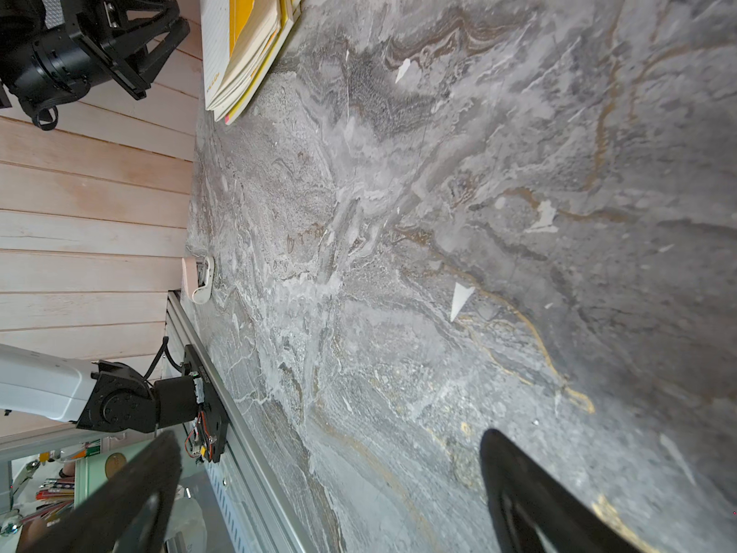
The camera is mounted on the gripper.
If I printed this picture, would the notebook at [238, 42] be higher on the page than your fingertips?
Yes.
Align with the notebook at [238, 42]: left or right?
Pretty sure it's left.
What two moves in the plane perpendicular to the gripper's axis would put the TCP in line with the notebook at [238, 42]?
Go 0.096 m to the left and 0.141 m up.
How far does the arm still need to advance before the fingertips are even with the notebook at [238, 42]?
0.307 m from the fingertips.
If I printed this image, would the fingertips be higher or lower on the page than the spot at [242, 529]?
In the image, the fingertips appear higher than the spot at [242, 529].
